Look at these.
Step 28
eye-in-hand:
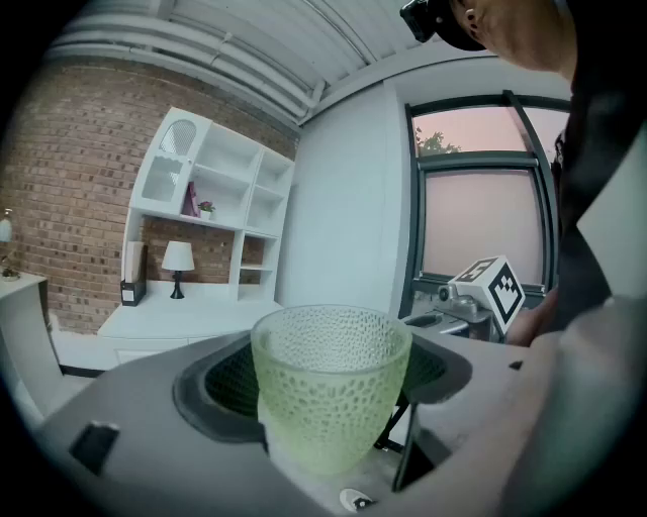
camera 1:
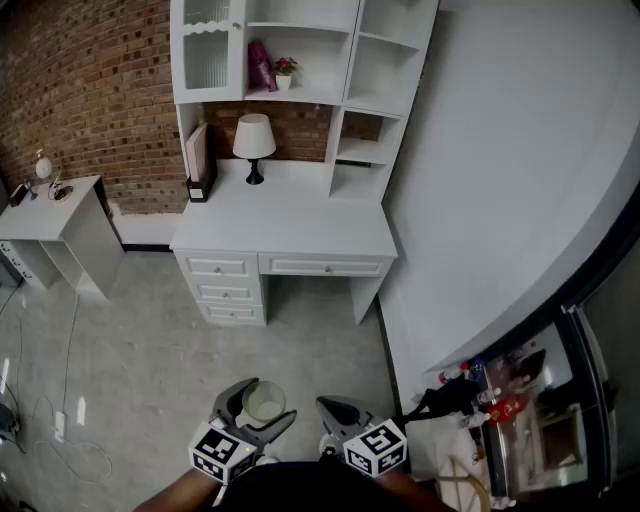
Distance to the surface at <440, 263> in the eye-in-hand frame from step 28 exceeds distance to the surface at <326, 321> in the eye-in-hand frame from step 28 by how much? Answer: 718 millimetres.
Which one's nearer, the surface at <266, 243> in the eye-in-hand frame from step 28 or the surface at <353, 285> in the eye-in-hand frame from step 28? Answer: The surface at <353, 285> in the eye-in-hand frame from step 28.
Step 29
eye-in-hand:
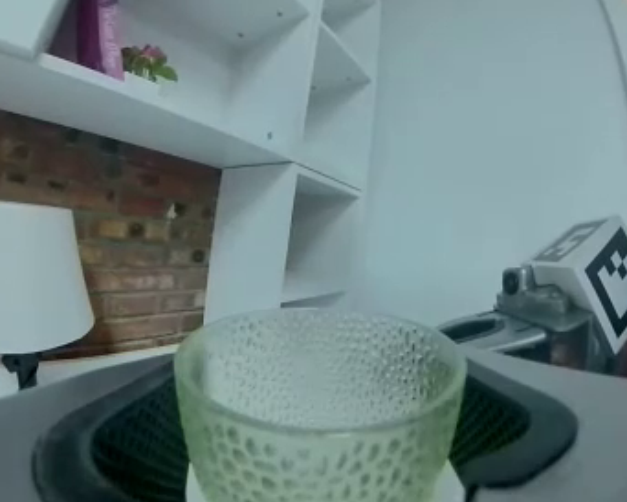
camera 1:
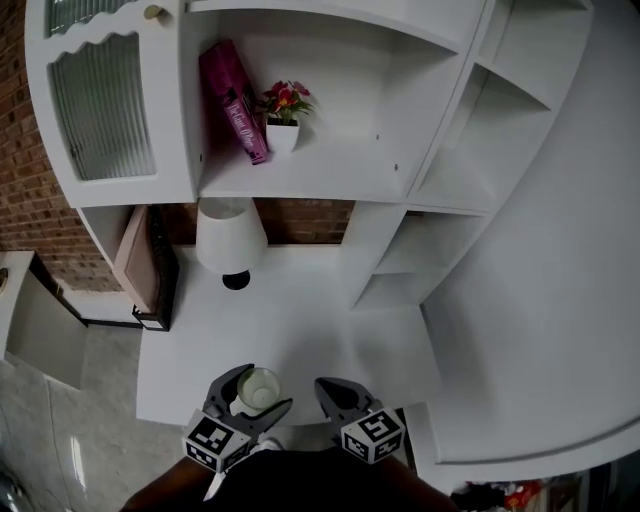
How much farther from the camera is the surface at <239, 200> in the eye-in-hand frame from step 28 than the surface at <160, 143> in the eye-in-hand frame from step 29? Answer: 623 millimetres.
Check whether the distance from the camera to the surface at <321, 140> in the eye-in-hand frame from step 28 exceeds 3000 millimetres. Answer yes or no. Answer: No.
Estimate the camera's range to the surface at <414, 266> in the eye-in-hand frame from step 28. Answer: 900 millimetres.
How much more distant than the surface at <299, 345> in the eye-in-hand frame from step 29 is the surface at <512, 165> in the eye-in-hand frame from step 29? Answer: 517 millimetres.
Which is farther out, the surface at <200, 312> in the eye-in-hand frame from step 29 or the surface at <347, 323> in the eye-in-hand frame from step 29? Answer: The surface at <200, 312> in the eye-in-hand frame from step 29.
